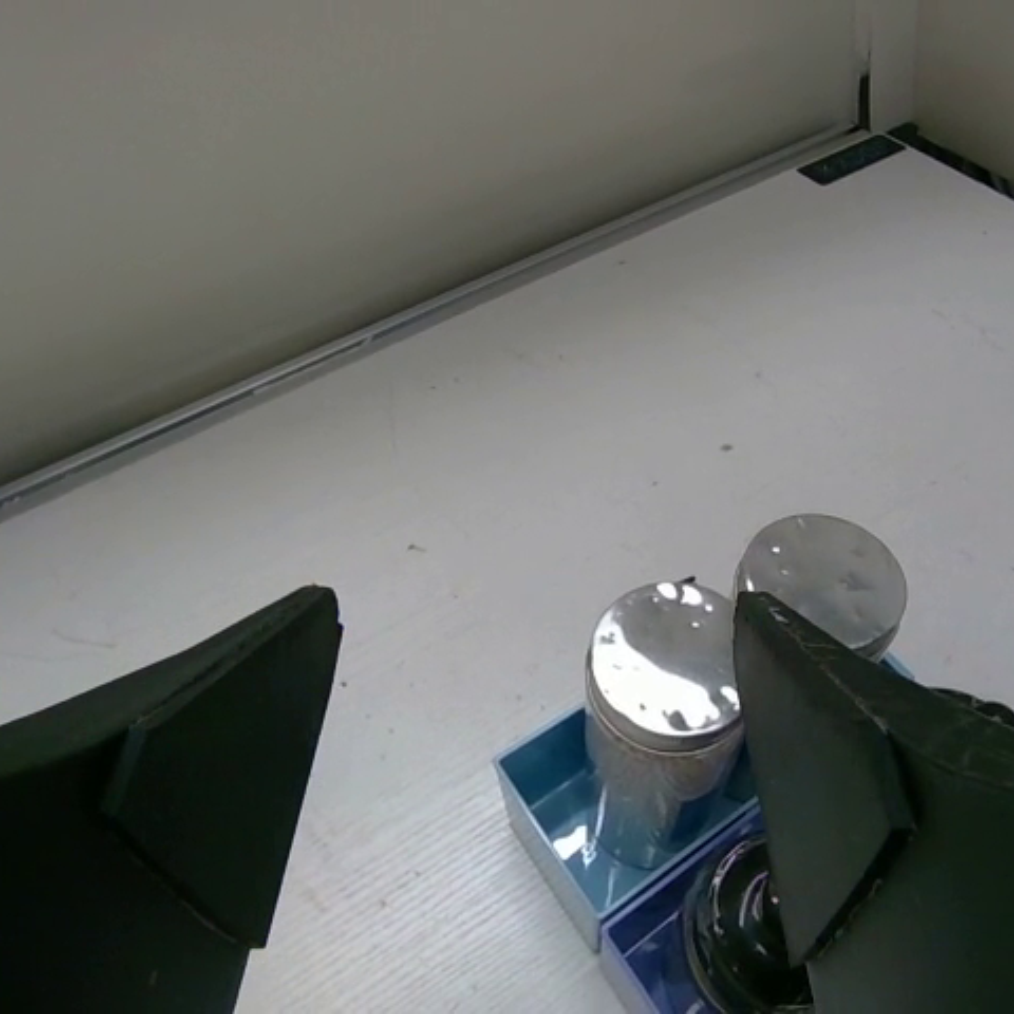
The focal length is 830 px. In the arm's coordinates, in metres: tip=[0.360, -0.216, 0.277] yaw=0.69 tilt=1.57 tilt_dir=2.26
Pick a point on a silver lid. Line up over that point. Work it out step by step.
Silver lid: at (658, 660)
Going straight down, the gripper lands at: (551, 949)
Offset right in the picture ≈ 0.036 m
Offset up in the picture ≈ 0.053 m
Picture right, in the arm's axes = (cos(yaw), sin(yaw)) = (cos(0.69), sin(0.69)) = (0.771, 0.637)
Picture up, in the arm's axes = (-sin(yaw), cos(yaw)) = (-0.637, 0.771)
Move = offset right · picture right + offset up · picture up = 0.036 · (0.771, 0.637) + 0.053 · (-0.637, 0.771) = (-0.006, 0.064) m
Target = tip + move = (0.360, -0.216) + (-0.006, 0.064) = (0.354, -0.152) m
Distance to move = √((-0.006)² + 0.064²) = 0.064 m
Already lined up (within 0.02 m)? 0.064 ≥ 0.02, so no
